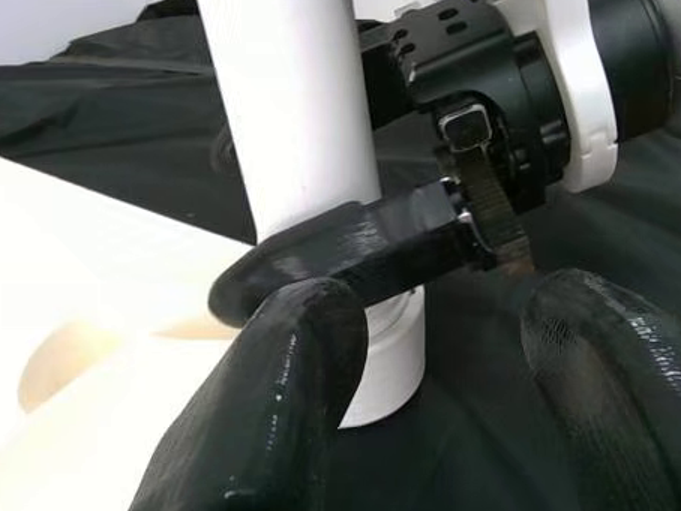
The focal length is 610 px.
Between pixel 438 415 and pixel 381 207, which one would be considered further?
pixel 438 415

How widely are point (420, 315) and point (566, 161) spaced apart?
0.06 meters

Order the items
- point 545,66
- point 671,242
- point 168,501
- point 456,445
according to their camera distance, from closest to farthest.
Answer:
point 168,501, point 545,66, point 456,445, point 671,242

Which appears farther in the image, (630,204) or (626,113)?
(630,204)

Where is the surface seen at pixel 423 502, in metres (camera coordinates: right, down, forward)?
(0.023, 0.068, 0.167)

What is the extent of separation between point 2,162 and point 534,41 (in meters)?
0.28

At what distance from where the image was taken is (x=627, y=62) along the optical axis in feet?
0.48

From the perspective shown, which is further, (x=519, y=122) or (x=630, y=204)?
(x=630, y=204)

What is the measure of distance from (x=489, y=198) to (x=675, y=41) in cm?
6.1

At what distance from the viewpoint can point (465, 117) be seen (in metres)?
0.14

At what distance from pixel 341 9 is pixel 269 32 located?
18mm

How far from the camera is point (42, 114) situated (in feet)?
1.40

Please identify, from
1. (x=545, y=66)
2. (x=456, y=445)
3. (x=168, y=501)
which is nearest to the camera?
(x=168, y=501)

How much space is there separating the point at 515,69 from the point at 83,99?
0.38 metres

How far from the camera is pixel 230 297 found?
163 millimetres

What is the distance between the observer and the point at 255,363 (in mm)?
72

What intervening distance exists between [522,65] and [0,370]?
0.616ft

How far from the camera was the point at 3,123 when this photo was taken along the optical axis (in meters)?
0.43

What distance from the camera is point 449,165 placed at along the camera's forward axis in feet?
0.50

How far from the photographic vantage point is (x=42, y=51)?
1.963 feet

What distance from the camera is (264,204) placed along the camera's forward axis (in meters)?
0.17

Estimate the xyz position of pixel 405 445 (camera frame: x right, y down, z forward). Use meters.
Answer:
(0.020, 0.057, 0.183)

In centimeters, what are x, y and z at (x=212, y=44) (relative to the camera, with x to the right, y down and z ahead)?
(-3.1, -5.2, 15.3)
